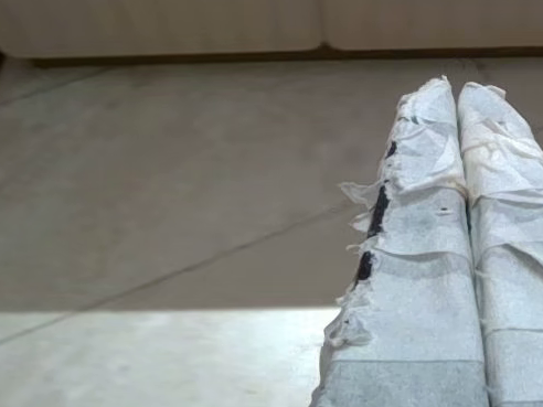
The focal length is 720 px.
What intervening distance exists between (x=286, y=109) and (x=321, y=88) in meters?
0.06

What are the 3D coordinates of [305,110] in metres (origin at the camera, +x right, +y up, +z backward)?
(0.047, 0.123, -0.951)

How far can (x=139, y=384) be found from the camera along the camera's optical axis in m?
0.79

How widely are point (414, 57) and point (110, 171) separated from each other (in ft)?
1.40

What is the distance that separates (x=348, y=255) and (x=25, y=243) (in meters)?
0.38

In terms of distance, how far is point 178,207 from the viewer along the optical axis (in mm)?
904

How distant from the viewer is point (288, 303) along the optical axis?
814 mm

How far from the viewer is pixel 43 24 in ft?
3.10

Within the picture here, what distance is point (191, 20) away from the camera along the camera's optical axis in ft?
2.98

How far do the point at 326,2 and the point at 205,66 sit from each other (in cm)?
22.9

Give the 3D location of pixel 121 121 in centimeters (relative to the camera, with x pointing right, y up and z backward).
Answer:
(-19.2, 11.0, -99.0)

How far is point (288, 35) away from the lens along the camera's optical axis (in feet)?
3.00

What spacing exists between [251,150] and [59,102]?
0.930 feet

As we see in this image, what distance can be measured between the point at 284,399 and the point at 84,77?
1.780 feet

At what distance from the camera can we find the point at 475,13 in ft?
2.77

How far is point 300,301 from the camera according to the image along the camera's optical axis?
2.668 feet

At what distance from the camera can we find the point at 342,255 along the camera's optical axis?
0.82 metres

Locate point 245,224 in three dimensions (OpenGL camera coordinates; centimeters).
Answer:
(-2.7, -2.3, -87.6)
